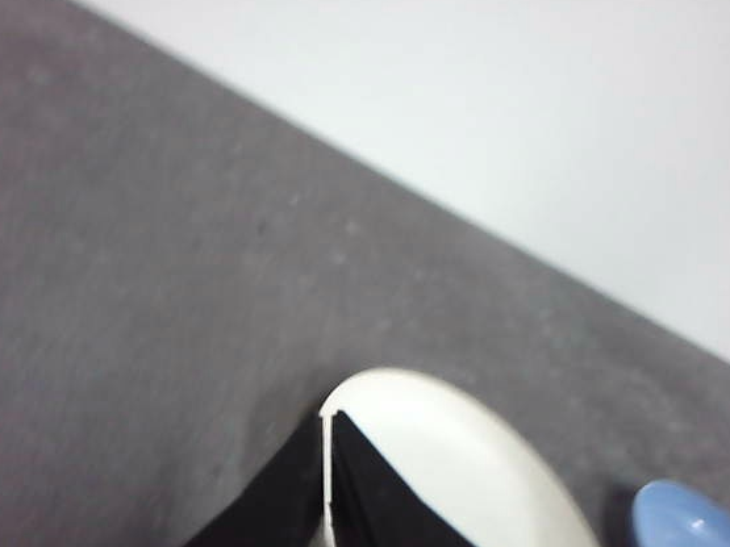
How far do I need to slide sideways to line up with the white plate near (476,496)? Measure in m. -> Right: 0.09m.
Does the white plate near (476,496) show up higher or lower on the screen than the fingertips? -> Lower.
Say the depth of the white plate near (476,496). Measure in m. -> 0.38m.
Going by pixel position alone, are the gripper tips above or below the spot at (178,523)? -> Above.
